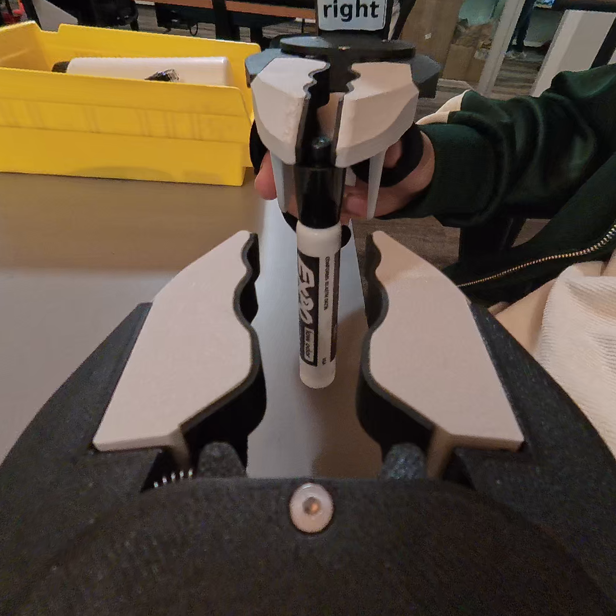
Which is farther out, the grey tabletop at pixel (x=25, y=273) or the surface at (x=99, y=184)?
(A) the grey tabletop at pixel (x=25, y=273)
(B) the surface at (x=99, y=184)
(B)
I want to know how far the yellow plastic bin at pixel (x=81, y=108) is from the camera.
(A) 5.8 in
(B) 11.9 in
(B)
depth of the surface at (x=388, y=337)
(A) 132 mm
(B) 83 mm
(B)
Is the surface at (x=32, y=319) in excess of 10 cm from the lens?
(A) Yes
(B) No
(A)
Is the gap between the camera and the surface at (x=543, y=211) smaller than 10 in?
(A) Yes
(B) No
(B)
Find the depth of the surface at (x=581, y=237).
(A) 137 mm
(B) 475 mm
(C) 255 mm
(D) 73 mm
(C)
